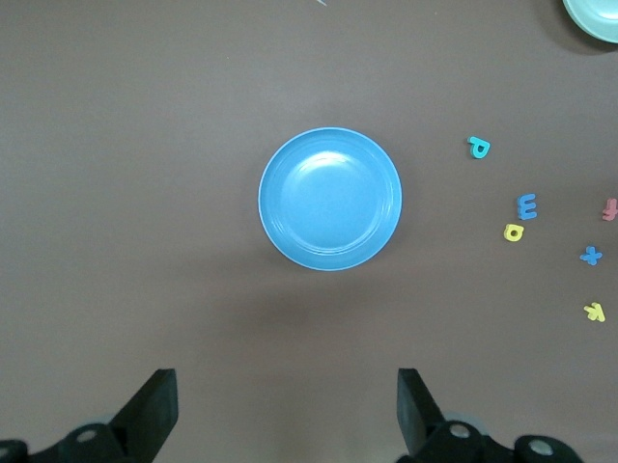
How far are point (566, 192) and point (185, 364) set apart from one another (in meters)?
0.630

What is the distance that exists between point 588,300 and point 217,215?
0.588m

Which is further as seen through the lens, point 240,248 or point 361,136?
point 240,248

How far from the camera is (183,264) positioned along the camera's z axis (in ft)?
1.783

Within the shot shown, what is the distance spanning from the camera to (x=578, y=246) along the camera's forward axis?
568 mm

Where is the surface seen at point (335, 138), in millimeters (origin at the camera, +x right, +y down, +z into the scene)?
(32, -133, 511)

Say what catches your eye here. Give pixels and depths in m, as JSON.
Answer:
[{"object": "blue plate", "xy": [329, 199], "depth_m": 0.532}]

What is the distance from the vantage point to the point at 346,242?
0.541 meters

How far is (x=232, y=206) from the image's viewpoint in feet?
1.747

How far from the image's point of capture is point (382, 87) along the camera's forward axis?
1.686ft

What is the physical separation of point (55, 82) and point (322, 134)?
36.0 cm

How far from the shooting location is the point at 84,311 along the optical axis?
549mm

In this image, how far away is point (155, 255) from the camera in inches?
21.23

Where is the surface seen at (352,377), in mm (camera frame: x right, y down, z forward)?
(64, 224, 588)

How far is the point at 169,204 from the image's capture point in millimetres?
527

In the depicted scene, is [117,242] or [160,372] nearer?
[160,372]

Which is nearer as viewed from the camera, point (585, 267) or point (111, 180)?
point (111, 180)

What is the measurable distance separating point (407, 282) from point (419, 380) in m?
0.443
